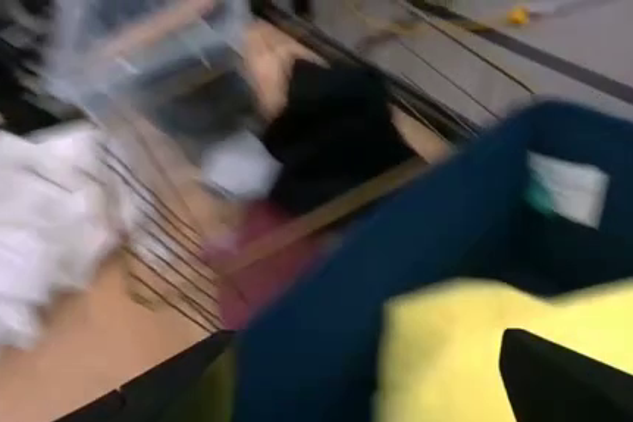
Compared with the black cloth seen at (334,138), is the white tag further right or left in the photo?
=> right
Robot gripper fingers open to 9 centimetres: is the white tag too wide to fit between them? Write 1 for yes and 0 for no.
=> 0
